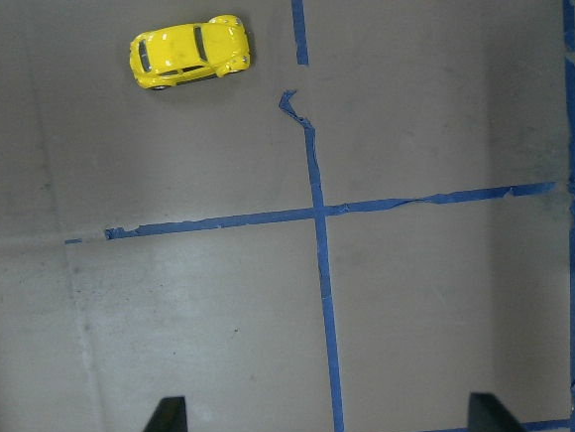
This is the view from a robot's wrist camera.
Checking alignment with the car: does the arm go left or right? I'm going with left.
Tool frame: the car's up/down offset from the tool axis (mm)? About 191 millimetres up.
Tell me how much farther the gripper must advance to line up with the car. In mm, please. 245 millimetres or so.
